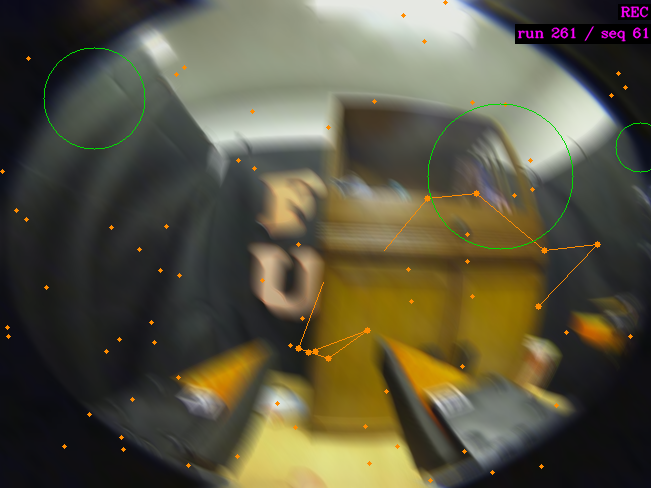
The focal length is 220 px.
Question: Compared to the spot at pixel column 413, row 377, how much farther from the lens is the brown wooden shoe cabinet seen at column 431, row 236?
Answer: 297mm

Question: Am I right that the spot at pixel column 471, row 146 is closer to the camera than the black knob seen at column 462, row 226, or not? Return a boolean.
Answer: False

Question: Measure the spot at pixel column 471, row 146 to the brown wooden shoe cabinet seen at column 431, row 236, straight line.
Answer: 608mm

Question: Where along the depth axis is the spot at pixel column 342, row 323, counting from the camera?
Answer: 396mm

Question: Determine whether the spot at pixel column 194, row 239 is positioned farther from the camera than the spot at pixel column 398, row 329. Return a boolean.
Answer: True

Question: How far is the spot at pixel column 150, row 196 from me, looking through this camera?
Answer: 601mm

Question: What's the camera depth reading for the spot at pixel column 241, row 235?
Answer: 998mm

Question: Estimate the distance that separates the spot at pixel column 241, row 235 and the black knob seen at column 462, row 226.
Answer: 928mm

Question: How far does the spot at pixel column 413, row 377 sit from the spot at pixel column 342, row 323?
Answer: 321mm

